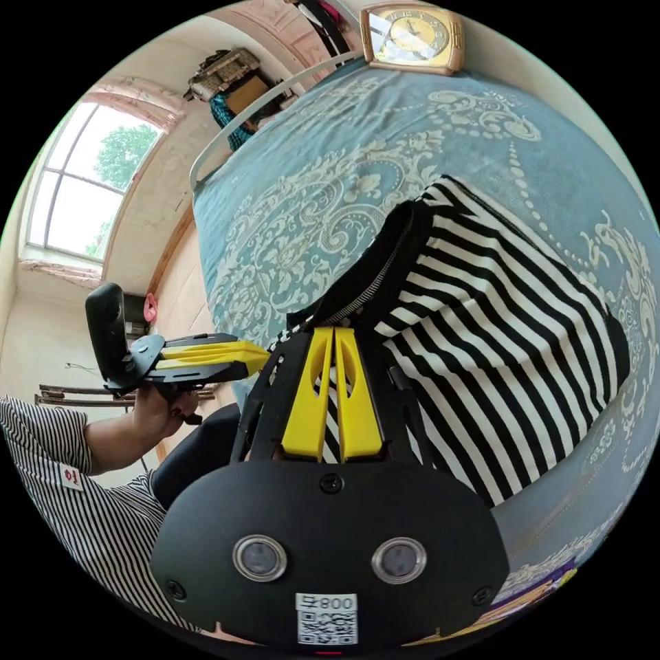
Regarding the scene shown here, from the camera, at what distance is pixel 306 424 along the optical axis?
0.218 ft

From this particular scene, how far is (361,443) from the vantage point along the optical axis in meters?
0.06

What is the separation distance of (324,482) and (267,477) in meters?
0.02

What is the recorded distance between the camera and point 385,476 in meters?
0.04

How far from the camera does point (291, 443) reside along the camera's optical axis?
0.197 feet

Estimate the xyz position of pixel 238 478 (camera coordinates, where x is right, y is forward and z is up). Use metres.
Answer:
(-0.027, 0.043, -0.041)

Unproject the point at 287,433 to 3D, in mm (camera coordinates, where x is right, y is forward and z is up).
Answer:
(-16, 63, -35)

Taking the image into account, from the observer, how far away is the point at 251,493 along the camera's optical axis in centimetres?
4.0

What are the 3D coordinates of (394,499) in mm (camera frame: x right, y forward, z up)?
(17, 40, -45)

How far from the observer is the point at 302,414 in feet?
0.23

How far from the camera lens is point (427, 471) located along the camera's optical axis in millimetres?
45

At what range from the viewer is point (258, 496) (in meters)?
0.04

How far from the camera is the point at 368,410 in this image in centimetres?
7.2
